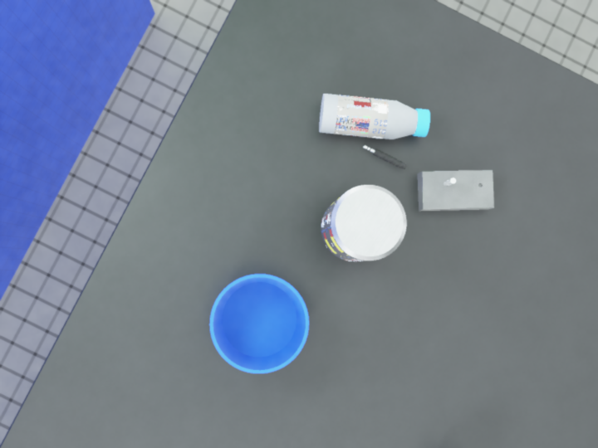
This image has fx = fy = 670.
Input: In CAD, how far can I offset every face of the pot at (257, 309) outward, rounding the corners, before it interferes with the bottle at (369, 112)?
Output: around 16.8 centimetres
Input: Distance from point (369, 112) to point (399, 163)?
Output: around 7.2 centimetres
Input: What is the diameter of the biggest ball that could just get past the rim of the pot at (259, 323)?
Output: around 9.4 centimetres
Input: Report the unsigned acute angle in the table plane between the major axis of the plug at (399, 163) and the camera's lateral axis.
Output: around 26 degrees
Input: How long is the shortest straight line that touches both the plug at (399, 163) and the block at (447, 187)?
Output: around 1.6 centimetres
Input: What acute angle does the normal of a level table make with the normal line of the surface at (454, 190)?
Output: around 0 degrees
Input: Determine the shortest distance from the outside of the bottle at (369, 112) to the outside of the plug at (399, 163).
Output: around 1.1 centimetres
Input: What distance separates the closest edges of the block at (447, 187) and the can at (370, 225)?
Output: around 4.1 centimetres
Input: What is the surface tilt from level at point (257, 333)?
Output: around 0 degrees
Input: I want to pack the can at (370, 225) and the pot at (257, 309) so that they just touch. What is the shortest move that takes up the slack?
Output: around 5.8 centimetres
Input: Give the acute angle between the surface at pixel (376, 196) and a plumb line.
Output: around 90 degrees
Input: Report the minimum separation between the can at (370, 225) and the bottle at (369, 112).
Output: around 6.5 centimetres
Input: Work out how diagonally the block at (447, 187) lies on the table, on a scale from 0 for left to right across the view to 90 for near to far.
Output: around 2 degrees
